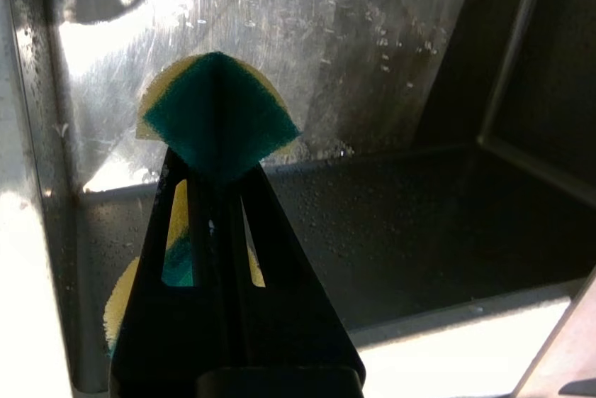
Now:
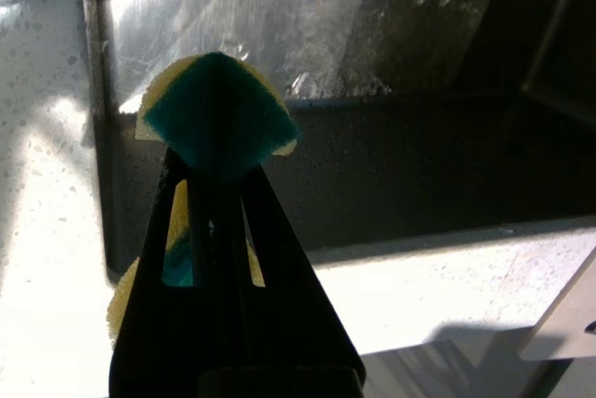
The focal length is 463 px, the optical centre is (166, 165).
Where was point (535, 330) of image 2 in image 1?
[512, 396]
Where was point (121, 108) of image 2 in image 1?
[85, 188]
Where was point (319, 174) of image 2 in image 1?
hidden
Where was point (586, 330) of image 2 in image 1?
[560, 392]
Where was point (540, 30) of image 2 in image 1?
[490, 88]
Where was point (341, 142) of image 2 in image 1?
[309, 212]
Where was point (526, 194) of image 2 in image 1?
[492, 263]
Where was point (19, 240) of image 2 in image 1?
out of view
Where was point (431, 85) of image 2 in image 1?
[392, 144]
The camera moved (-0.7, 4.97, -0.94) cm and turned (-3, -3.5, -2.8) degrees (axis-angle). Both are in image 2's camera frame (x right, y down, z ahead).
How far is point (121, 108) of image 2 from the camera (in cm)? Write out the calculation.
In image 1: (85, 188)
Lens distortion: small
Corrected for the turn = (85, 188) rotated by (3, 3.5, 2.8) degrees = (114, 160)
Disparity in y = 160 - 108 = 52 px
Pixels from centre = 160 - 165 = -5 px
Depth = (focal length · move down - pixels from centre · move ahead) / disparity = (463 · 4.97 - (-5) · (-0.94)) / 52 = (2301.11 - 4.7) / 52 = 2296.41 / 52 = 44.2 cm
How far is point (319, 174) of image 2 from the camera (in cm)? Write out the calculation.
In image 1: hidden, so can't triangulate
Estimated depth ≈ 38.7 cm
